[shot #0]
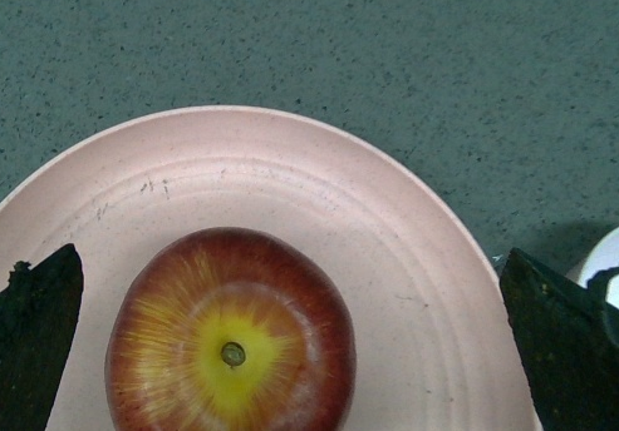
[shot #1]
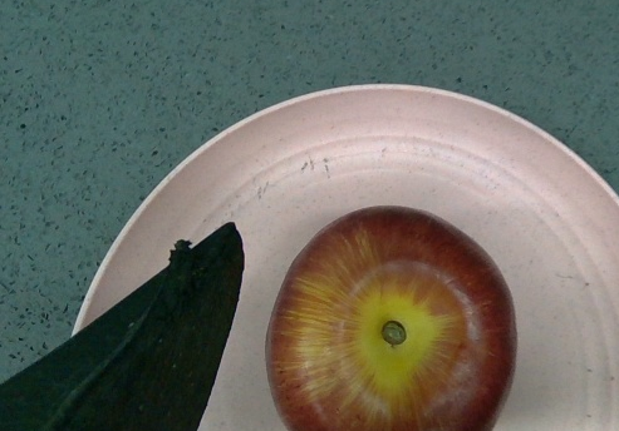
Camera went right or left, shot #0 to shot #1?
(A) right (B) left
(B) left
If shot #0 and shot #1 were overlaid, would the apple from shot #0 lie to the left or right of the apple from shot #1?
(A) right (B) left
(B) left
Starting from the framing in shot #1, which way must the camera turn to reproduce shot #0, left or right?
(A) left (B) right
(B) right
